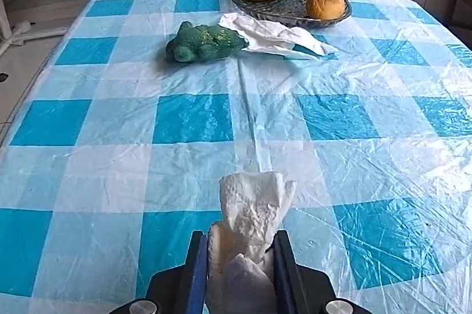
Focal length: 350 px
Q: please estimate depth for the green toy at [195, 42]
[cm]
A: 28.9
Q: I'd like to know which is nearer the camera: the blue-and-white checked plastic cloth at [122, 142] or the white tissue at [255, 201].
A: white tissue
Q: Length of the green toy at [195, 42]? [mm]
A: 69
